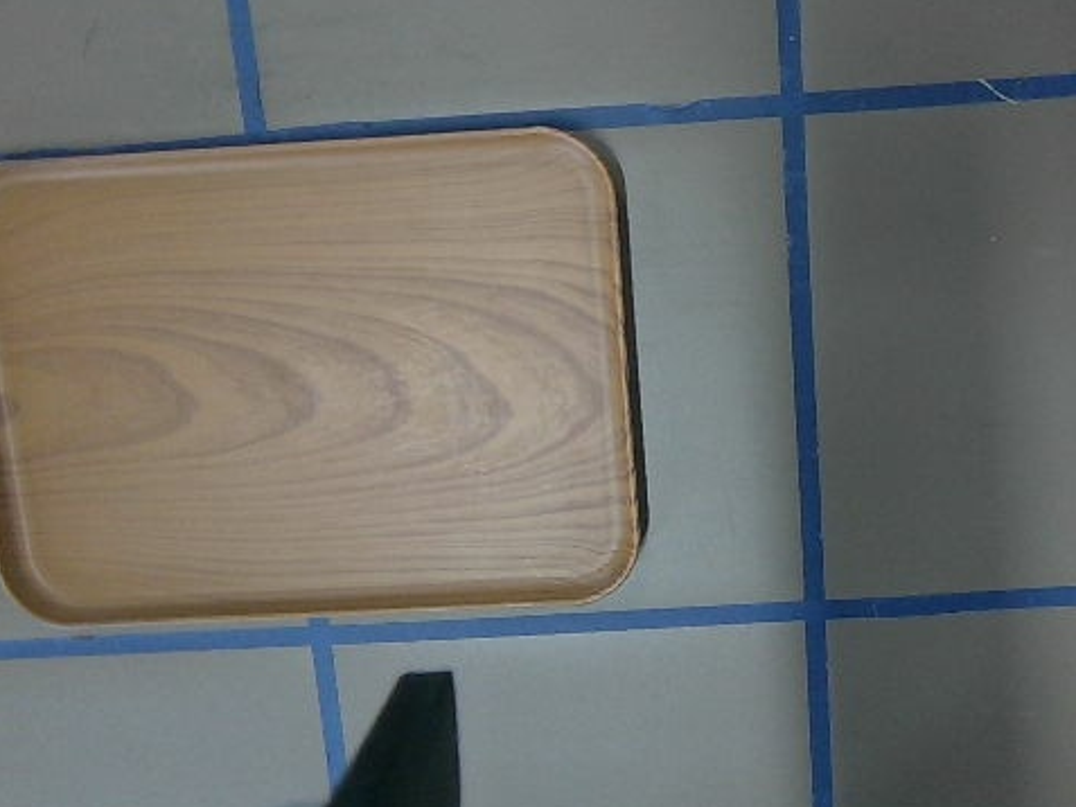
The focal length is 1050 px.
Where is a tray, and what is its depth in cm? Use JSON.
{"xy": [303, 377], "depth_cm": 49.3}
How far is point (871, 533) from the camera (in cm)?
50.1
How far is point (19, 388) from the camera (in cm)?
49.5
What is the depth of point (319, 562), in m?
0.508
